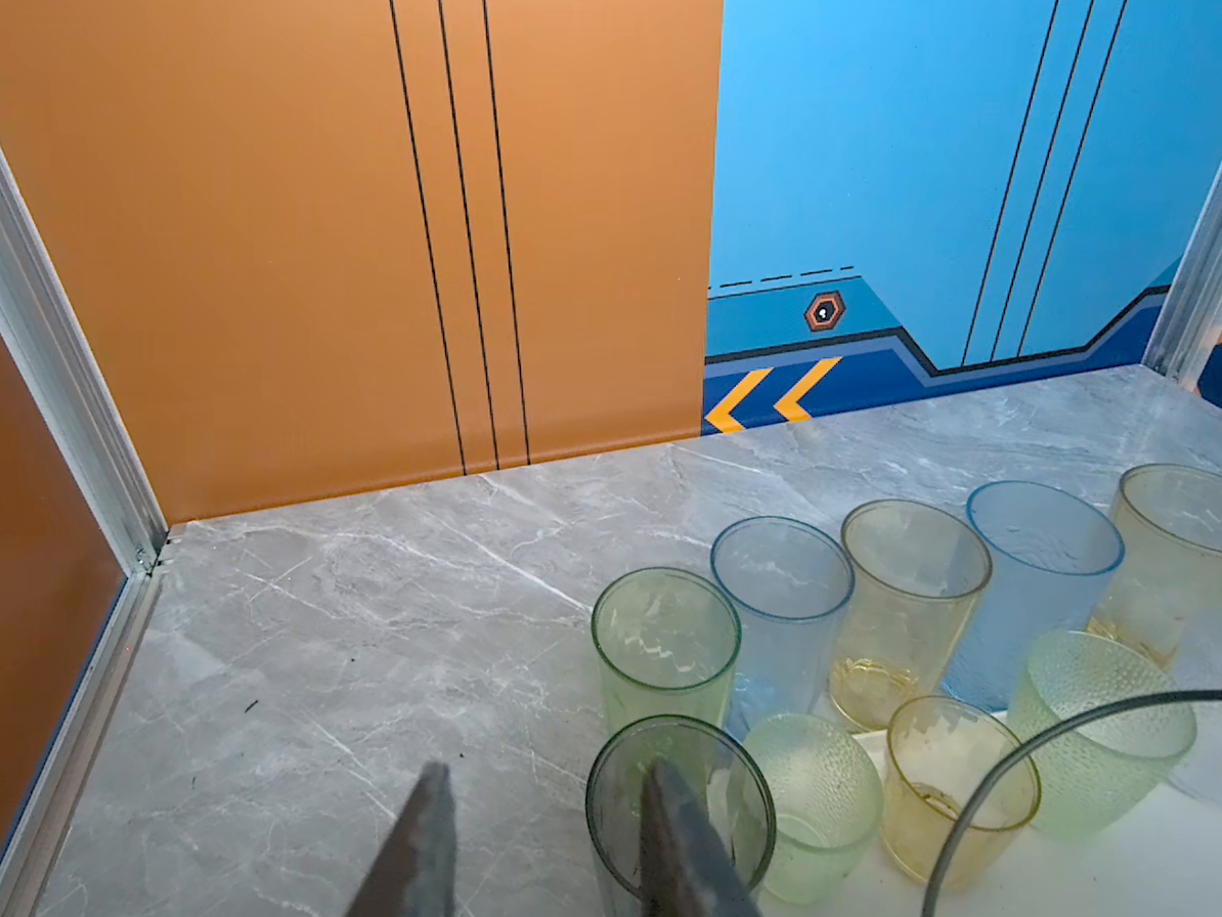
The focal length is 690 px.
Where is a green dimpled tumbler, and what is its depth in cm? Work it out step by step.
Location: (666, 618)
Opposite edges: (661, 568), (670, 714)
Apparent size = √((670 − 661)² + (714 − 568)²) = 146 px
Physical size ≈ 8.5 cm
Distance from the camera = focal length × physical size / apparent size = 690 × 8.5 / 146 = 40.2 cm
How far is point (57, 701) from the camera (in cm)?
58.1
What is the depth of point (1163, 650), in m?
0.449
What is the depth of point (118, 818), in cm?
46.5
